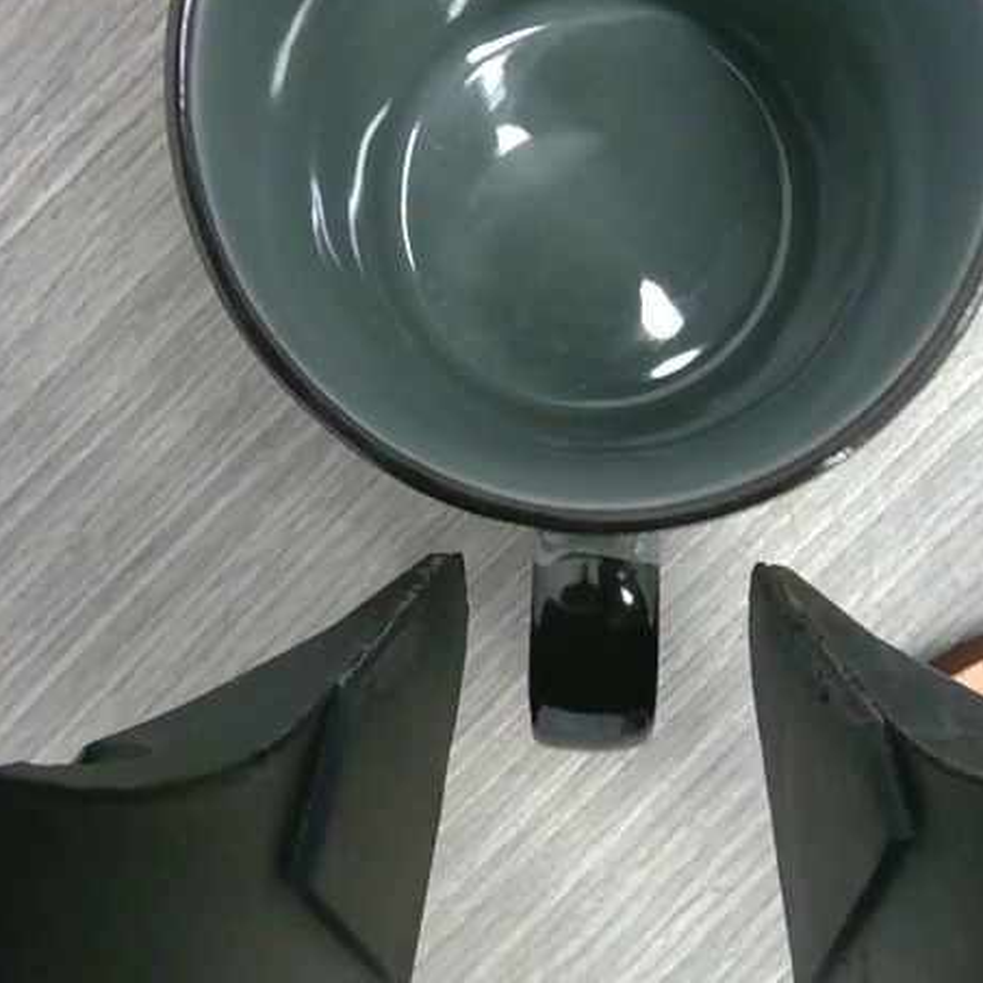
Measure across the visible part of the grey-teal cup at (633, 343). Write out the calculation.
Physical span ≈ 7.4 cm
Endpoints: (252, 343), (951, 343)
Apparent span = 951 - 252 = 699 px
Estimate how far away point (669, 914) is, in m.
0.209
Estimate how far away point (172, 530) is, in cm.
19.3
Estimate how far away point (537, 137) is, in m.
0.173
